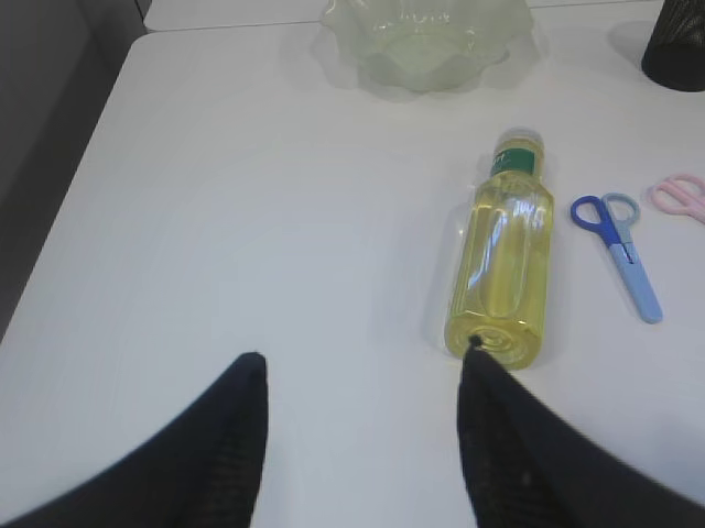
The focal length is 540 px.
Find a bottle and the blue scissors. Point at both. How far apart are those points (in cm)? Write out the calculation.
Bottle: pixel (498, 305), depth ≈ 34.8 cm
Blue scissors: pixel (613, 230), depth ≈ 43.8 cm
Difference across the image ≈ 12.6 cm
Depth difference = 43.8 - 34.8 = 9.0 cm
Distance = √(difference across the image² + depth difference²) = √(12.6² + 9.0²) = 15.5 cm
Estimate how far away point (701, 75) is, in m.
0.538
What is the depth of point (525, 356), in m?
0.361
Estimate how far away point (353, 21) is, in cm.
61.9
